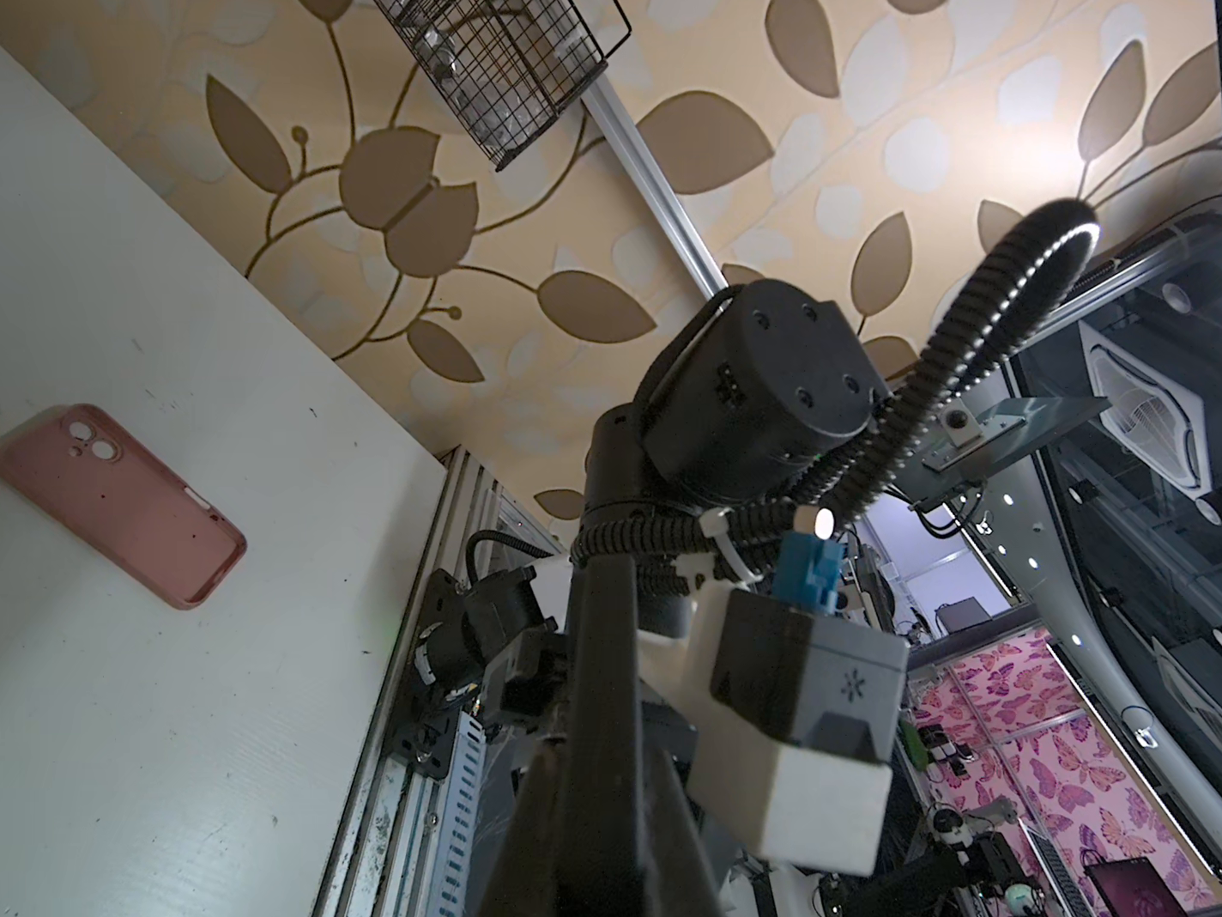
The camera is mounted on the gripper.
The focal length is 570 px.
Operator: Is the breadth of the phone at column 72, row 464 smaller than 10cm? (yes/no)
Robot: yes
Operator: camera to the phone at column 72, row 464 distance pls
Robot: 0.395m
